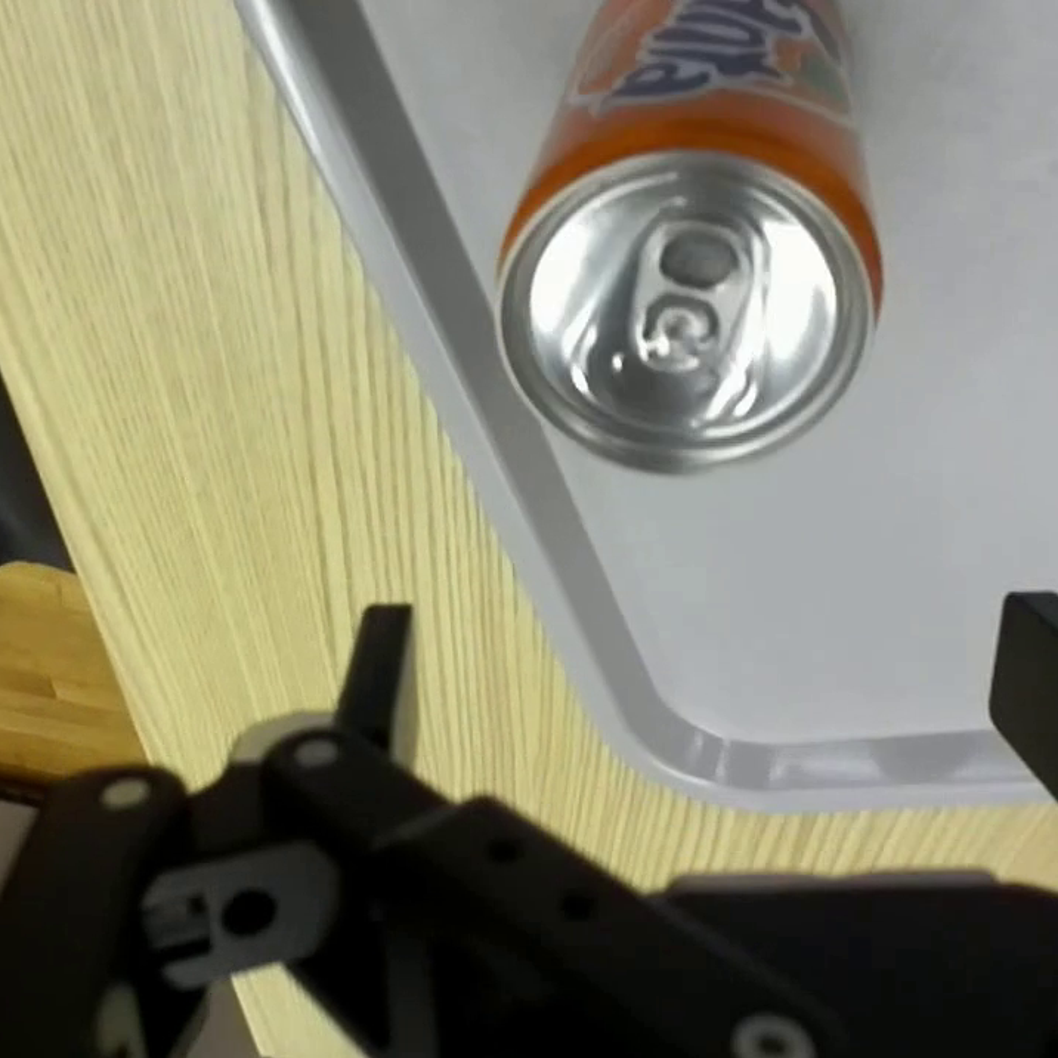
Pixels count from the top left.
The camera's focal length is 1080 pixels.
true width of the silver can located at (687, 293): 5.3 cm
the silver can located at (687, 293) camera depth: 15.3 cm
